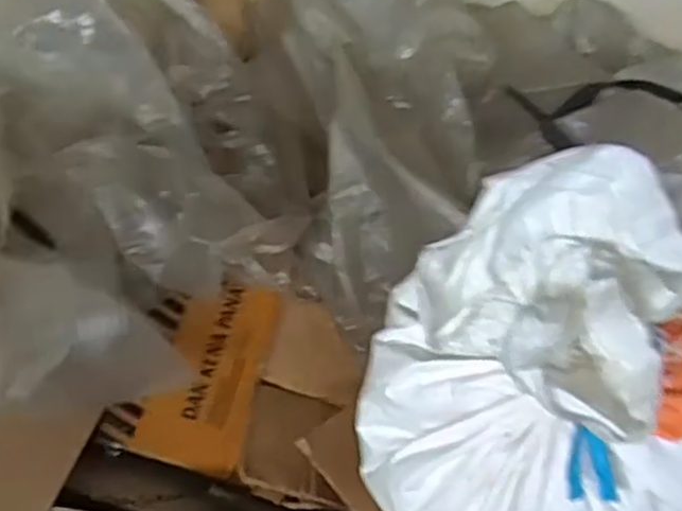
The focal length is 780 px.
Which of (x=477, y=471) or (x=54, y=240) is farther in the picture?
(x=54, y=240)

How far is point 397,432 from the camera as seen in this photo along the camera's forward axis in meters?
0.539

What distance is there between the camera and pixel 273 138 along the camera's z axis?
813 mm

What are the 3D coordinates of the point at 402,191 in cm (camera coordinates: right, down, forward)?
(5.4, -5.6, 70.1)

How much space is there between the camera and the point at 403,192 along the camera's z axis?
2.300 ft

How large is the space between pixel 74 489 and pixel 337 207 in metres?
0.338

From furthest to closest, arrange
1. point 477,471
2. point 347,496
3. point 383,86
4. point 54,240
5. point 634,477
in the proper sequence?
point 383,86 → point 54,240 → point 347,496 → point 477,471 → point 634,477

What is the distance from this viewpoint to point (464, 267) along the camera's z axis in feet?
1.559

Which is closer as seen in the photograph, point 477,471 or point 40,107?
point 477,471

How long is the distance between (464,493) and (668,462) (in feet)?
0.418

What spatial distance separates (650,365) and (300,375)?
44.0 cm

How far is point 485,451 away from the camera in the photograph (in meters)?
0.496

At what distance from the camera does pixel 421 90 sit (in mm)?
792

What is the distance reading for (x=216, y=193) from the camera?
68.9cm

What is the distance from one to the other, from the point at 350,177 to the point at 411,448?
0.927 feet

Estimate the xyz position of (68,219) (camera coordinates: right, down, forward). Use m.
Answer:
(-0.238, -0.030, 0.680)

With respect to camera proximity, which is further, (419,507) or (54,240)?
(54,240)

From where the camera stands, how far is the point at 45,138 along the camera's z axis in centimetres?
67.6

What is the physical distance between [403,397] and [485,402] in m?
0.057

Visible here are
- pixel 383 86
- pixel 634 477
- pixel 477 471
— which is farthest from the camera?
pixel 383 86

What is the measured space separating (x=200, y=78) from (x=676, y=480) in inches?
23.44

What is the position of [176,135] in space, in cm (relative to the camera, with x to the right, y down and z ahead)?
(-15.0, -10.8, 71.9)

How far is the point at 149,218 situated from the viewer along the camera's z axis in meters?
0.680
